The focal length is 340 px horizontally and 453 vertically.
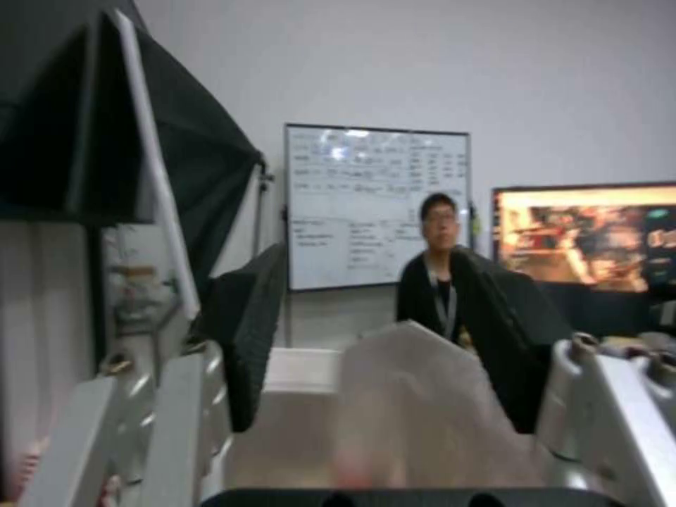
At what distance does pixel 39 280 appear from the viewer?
822 millimetres

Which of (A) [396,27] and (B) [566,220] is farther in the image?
(A) [396,27]

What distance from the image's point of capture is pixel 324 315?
276.3 cm

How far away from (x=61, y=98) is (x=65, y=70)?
0.055m

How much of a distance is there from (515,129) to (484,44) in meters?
0.605

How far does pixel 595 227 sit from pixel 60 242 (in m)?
1.607

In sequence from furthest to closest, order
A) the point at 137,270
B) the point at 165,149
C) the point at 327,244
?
the point at 327,244, the point at 137,270, the point at 165,149

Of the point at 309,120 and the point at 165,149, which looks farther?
the point at 309,120

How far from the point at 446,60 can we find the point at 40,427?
2.960 meters

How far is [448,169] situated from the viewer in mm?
2811

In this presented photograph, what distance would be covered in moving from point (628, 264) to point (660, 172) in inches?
122.73

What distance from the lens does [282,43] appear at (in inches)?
99.95

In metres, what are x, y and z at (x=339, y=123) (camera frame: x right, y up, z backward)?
(0.013, 0.748, -2.641)

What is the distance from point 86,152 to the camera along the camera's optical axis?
82.4 cm

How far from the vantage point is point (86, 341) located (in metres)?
1.084

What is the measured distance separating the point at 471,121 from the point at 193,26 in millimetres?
2226

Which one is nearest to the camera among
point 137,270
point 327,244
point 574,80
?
point 137,270

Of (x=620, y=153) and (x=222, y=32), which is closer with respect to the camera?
(x=222, y=32)

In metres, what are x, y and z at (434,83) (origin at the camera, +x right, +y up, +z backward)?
(0.792, 1.037, -2.781)

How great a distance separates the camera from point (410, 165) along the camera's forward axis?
2717mm

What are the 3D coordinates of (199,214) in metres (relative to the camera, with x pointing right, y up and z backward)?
(-0.453, 0.093, -1.114)

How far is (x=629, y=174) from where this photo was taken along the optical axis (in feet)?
10.298

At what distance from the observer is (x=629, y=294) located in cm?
105.1
